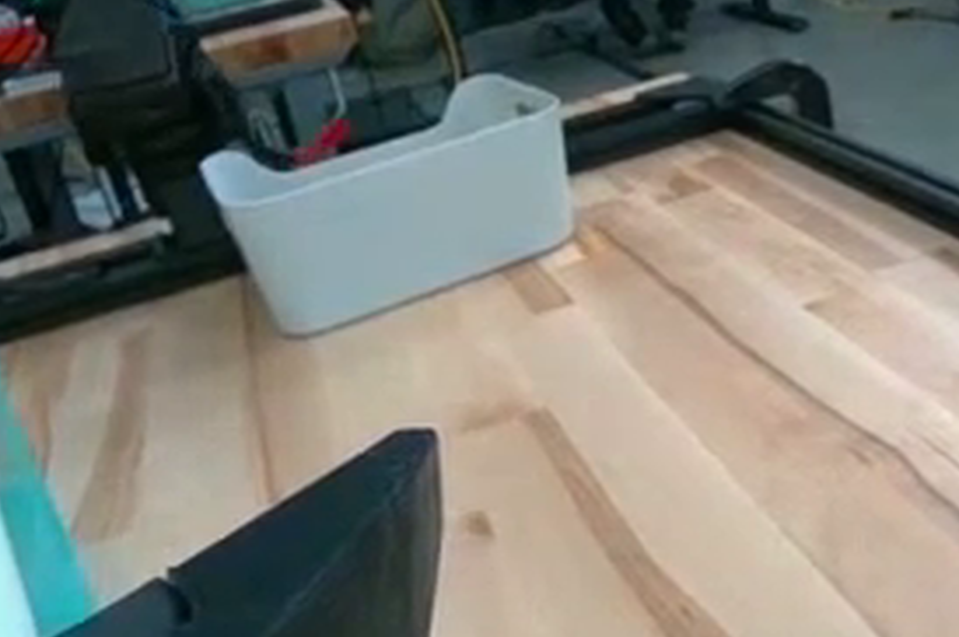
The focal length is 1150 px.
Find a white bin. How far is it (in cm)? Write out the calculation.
Pixel: (369, 229)
Endpoints: (243, 249), (562, 154)
Size in pixels = sqrt((562 - 243)^2 + (249 - 154)^2) = 333 px
Physical size: about 17.7 cm
Depth = focal length * physical size / size in pixels = 1150 * 17.7 / 333 = 61.1 cm
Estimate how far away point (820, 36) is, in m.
4.49
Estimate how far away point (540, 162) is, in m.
0.64
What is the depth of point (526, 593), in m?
0.39
